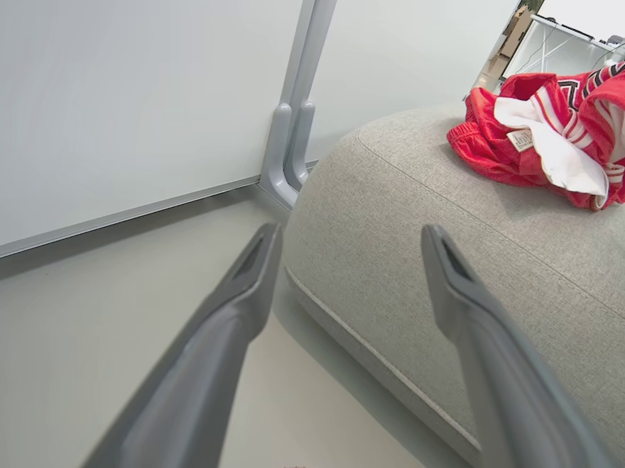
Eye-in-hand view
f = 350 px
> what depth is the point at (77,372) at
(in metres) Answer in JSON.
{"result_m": 0.434}
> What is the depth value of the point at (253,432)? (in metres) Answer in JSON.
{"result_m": 0.435}
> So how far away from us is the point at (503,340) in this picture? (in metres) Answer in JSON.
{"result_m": 0.066}
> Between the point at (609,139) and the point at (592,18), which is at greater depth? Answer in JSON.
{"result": "point at (592,18)"}
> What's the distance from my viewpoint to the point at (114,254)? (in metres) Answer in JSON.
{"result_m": 0.570}
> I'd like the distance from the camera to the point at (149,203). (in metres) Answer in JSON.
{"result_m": 0.565}
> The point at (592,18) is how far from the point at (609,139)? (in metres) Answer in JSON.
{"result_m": 3.409}
